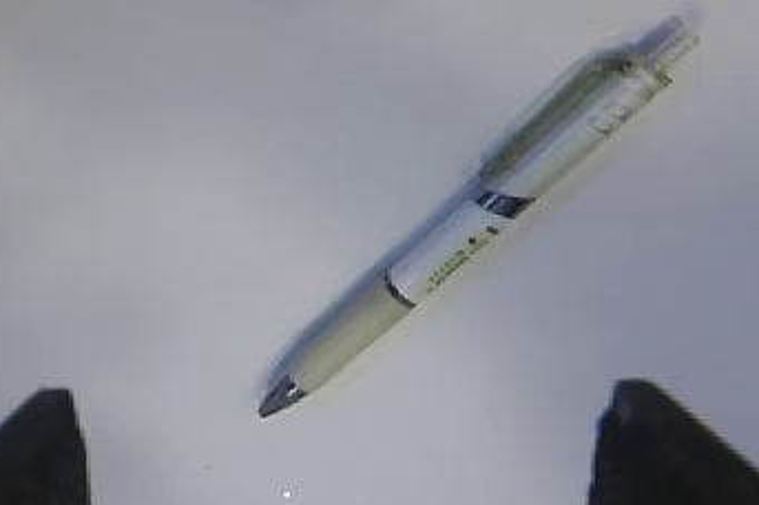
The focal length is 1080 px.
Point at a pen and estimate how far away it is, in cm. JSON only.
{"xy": [481, 213], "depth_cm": 26.6}
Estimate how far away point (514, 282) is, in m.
0.28
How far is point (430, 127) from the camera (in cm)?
27.1
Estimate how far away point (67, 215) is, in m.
0.29
